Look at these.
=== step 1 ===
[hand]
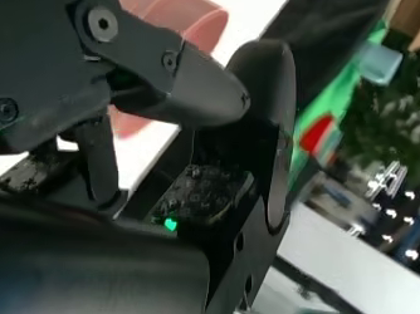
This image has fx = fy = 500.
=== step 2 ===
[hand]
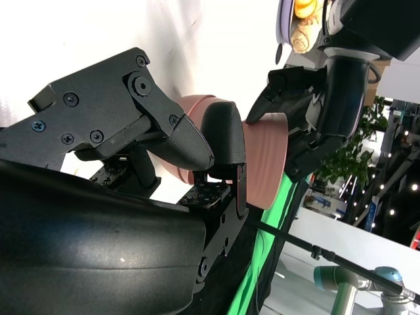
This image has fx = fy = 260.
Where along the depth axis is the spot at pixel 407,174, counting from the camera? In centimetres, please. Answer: 384.2 centimetres
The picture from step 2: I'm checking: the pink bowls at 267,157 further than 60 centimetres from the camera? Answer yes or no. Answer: no
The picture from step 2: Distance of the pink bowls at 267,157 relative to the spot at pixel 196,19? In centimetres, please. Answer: 22.0 centimetres
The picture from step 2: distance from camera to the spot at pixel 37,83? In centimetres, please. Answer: 19.6 centimetres
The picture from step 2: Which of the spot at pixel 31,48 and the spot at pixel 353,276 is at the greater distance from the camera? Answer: the spot at pixel 353,276
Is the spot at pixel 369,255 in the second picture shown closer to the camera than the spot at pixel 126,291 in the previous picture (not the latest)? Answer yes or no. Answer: no
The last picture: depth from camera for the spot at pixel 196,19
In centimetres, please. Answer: 35.7 centimetres
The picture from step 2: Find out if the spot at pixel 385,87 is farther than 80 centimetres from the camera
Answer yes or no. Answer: yes
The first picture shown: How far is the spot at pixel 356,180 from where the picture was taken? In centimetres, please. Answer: 429.3 centimetres
